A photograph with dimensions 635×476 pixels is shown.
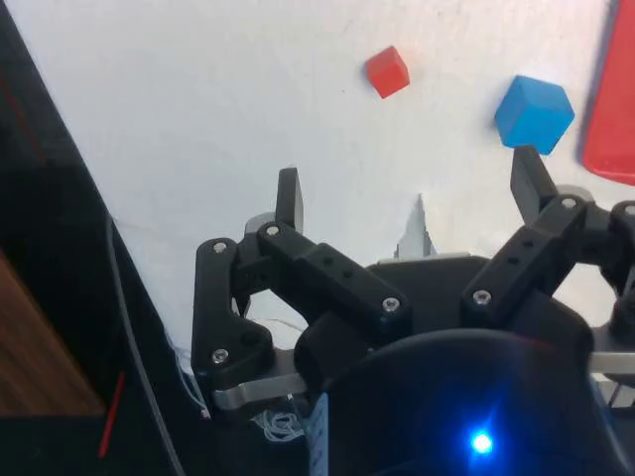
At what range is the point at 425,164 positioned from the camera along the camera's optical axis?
2.169 feet

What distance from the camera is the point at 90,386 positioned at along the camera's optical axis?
1177 millimetres

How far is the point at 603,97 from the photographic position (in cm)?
59.2

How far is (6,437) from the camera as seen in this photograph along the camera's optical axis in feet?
3.881

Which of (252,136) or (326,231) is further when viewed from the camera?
(326,231)

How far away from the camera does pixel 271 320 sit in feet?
2.886

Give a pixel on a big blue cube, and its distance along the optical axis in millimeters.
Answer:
(535, 113), 550 millimeters

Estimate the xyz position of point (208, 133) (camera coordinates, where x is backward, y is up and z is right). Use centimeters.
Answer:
(-64.2, 12.3, -11.8)

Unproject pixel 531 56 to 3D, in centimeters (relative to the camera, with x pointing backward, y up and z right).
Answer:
(-56.7, 18.0, 19.7)

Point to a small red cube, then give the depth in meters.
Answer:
[388, 71], 0.549 meters

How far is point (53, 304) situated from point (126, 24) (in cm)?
109.6

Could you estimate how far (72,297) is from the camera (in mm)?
1503

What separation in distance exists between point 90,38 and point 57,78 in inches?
2.51

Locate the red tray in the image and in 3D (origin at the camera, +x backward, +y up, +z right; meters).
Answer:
[613, 109], at (-0.602, 0.138, 0.291)

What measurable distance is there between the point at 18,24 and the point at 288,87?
0.834ft

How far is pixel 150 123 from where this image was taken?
63.6 cm

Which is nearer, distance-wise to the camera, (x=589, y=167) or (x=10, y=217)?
(x=589, y=167)

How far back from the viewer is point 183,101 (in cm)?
61.5

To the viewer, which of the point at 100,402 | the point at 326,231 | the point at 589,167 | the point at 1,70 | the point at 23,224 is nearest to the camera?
the point at 589,167

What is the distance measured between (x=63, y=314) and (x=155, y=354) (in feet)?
1.211
